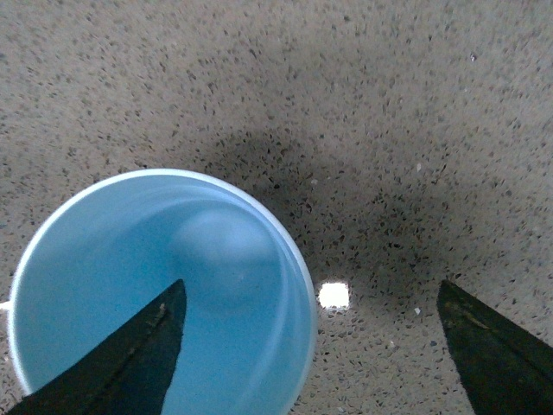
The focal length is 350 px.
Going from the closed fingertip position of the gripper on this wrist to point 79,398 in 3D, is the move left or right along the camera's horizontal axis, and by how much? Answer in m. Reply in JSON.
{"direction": "left", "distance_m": 0.042}

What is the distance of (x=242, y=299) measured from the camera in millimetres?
164

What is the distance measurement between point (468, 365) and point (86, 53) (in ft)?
0.66

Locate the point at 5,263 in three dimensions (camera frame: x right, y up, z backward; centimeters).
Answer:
(-13.3, -2.5, -16.7)

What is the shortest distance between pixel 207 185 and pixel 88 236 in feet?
0.14

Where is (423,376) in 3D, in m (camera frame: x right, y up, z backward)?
(0.072, -0.080, -0.166)

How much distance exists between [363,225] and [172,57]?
0.403 ft

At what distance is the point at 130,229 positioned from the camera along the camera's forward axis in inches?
4.86

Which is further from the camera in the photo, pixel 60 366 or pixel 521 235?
pixel 521 235

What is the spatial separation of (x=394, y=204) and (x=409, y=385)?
0.09m

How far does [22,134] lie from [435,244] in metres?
0.21

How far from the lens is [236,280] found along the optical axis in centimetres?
16.6

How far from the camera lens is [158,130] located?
6.53 inches

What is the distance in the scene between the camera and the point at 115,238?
117 millimetres

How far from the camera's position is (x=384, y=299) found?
0.17 m

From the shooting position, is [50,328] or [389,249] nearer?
[50,328]

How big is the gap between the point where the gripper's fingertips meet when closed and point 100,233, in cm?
6.6

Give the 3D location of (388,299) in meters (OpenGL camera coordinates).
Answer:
(0.054, -0.043, -0.166)

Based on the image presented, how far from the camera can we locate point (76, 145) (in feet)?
0.55

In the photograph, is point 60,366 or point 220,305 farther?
point 220,305

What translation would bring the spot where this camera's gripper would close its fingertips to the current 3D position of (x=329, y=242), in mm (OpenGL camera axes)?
(17, 8, -66)

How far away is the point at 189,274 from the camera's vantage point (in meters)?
0.17

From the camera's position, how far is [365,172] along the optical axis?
16.5 centimetres

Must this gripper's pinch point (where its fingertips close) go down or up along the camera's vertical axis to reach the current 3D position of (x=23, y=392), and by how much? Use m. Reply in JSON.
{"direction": "down", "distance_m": 0.068}

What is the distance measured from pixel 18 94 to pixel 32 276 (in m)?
0.12
